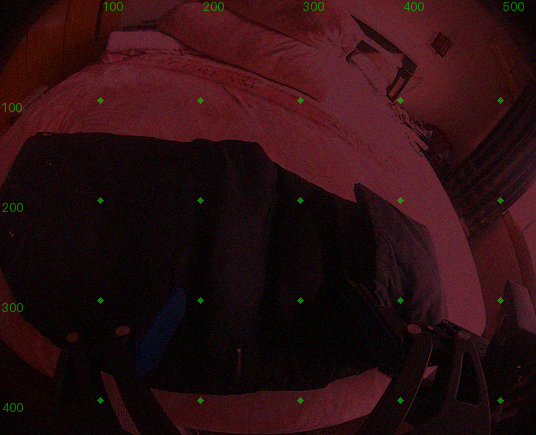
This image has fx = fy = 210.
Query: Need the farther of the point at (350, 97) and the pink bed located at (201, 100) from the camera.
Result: the point at (350, 97)
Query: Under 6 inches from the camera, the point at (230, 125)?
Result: no
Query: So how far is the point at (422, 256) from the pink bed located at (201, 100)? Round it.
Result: 17 inches
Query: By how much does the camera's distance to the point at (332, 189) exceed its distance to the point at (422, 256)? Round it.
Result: 4 inches
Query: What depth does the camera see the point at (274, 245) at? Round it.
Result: 7 inches
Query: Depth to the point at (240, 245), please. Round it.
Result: 6 inches
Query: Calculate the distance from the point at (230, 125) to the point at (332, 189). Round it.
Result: 8 inches
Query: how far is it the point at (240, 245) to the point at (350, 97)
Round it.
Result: 40 inches
